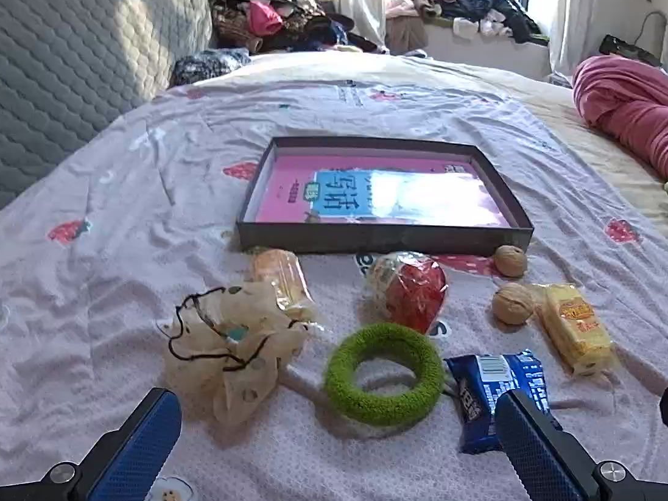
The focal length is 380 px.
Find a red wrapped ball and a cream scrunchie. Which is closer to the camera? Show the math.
Red wrapped ball: pixel (408, 290), depth ≈ 26.1 cm
Cream scrunchie: pixel (232, 347), depth ≈ 20.0 cm
Depths: 20.0 < 26.1
Answer: cream scrunchie
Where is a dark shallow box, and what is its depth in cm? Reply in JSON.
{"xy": [384, 238], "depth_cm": 35.6}
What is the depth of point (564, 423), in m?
0.207
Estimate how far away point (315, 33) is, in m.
1.643
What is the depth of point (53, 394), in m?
0.212
